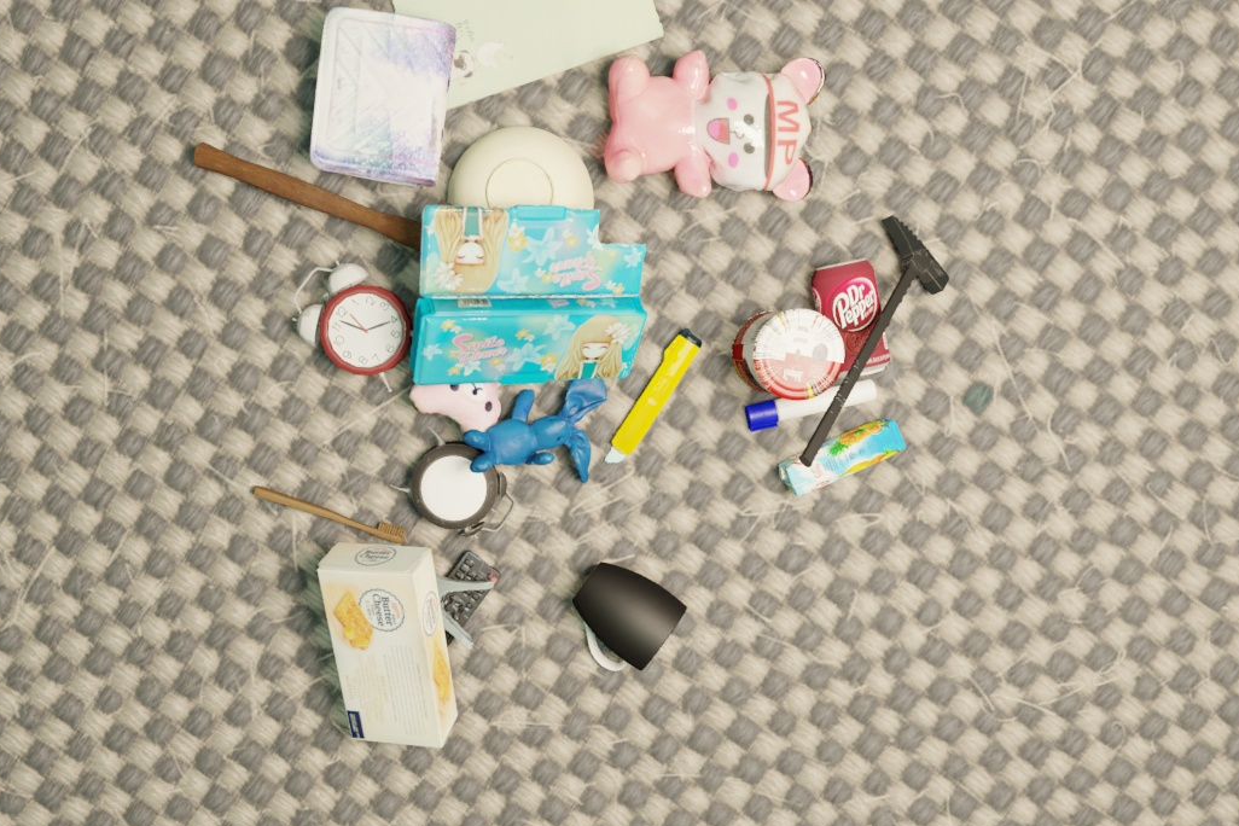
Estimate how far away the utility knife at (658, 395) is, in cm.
115.9
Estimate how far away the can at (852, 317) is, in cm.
113.0
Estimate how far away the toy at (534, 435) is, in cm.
112.6
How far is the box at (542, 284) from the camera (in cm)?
106.8
